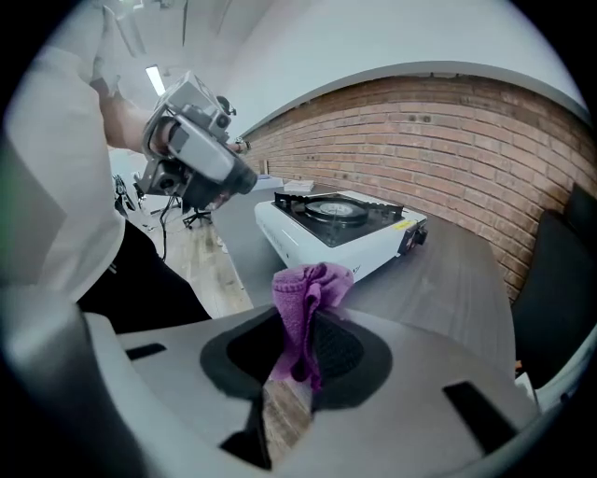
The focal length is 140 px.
Query: Let me know the depth of the point at x=303, y=146. Answer in mm. A rough figure will do. Answer in JSON.
Result: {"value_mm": 1120}
Query: the camera and the cloth at x=312, y=285 less than 200 millimetres apart? Answer in JSON.
Result: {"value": true}
Query: what depth is the stove at x=340, y=225 at
Answer in mm. A rough figure will do. Answer in JSON.
Result: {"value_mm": 215}
Query: What depth does the camera see the point at x=215, y=324 at? Answer in mm. A rough figure will do. Answer in JSON.
Result: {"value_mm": 65}
Query: Checking: how far is the point at x=299, y=189 from my camera right now? Answer in mm. A rough figure will do. Answer in JSON.
Result: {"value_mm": 855}
